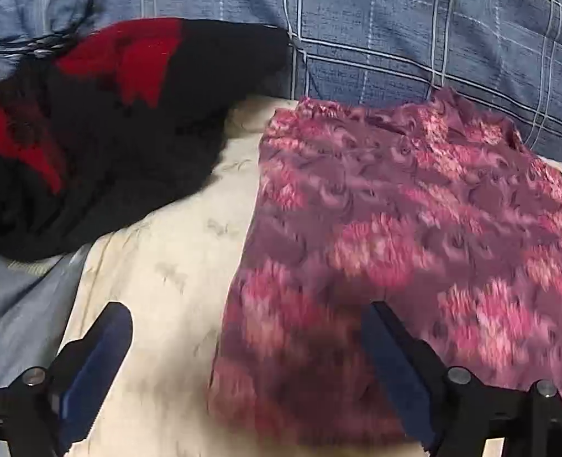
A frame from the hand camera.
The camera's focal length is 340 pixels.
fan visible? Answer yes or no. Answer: No
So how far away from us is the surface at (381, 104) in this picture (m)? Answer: 0.31
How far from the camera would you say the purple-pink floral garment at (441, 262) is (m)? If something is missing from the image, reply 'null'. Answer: 0.22
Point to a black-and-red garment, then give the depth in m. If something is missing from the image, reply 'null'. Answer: (87, 129), 0.24 m
